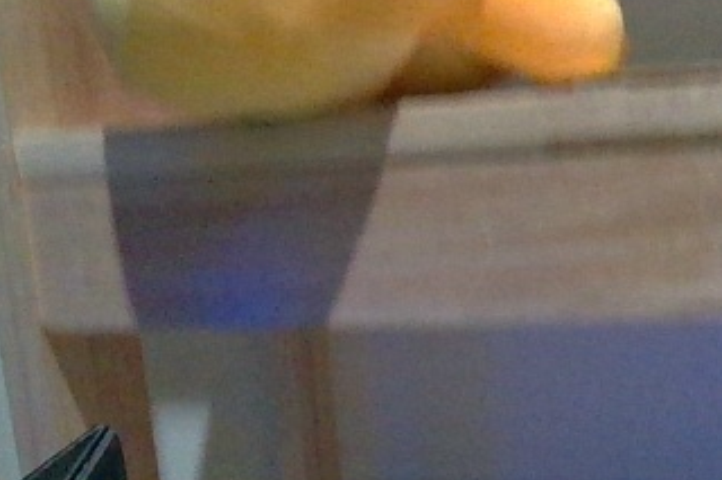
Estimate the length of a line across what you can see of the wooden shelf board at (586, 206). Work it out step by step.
Actual span ≈ 6.7 cm
Edge pixels: (583, 91), (589, 318)
Span in the image = sqrt((589 - 583)^2 + (318 - 91)^2) = 227 px
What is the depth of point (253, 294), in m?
0.291
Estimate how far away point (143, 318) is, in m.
0.305
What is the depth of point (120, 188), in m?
0.295
